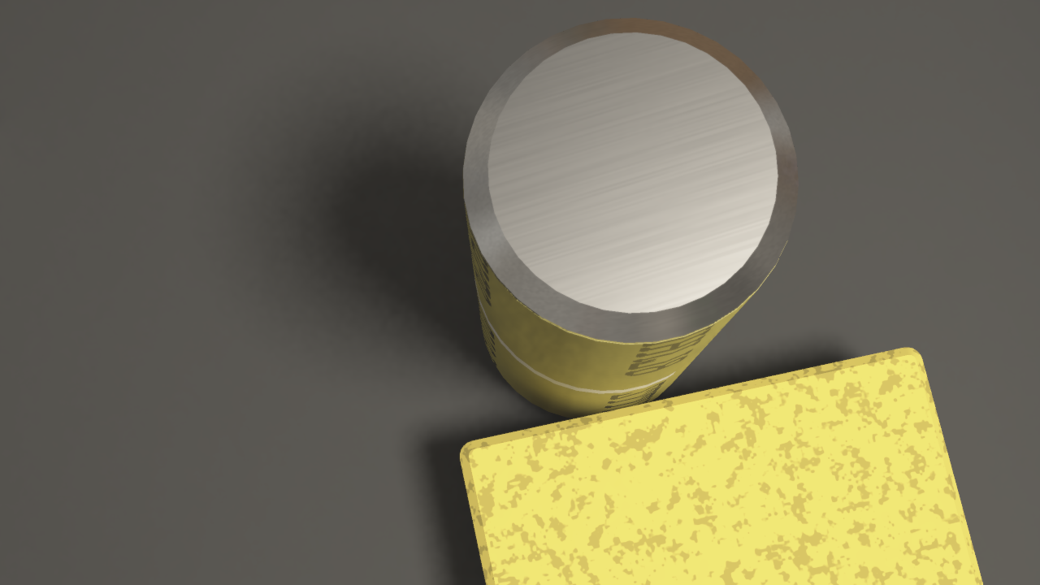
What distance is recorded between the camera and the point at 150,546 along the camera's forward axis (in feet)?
1.122

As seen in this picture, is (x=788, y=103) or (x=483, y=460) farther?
(x=788, y=103)

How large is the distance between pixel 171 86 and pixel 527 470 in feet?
0.456

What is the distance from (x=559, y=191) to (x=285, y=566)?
6.24 inches

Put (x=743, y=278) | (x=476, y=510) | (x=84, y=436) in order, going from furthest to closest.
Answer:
(x=84, y=436), (x=476, y=510), (x=743, y=278)

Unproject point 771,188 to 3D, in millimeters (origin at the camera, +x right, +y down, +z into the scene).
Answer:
(39, -16, 220)

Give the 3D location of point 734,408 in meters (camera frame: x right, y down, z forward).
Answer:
(0.047, 0.025, 0.313)

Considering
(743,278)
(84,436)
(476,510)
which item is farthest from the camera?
(84,436)

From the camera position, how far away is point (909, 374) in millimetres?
314

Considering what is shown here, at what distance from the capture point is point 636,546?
1.008 feet

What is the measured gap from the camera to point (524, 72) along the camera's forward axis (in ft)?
0.736

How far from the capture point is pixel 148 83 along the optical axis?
1.191ft

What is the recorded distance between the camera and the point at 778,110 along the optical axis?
22.6cm

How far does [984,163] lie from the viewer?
0.360 m

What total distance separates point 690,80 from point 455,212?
0.141 m

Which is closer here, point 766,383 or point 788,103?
point 766,383

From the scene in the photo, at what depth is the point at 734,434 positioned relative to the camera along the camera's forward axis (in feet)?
1.023

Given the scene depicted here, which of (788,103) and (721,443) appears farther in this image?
(788,103)

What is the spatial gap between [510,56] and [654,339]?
0.531ft

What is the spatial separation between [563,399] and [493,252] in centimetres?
9.4

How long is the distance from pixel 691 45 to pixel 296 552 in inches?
6.87

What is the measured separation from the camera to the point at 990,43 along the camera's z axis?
36.6 cm

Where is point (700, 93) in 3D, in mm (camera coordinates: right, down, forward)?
(28, -31, 223)
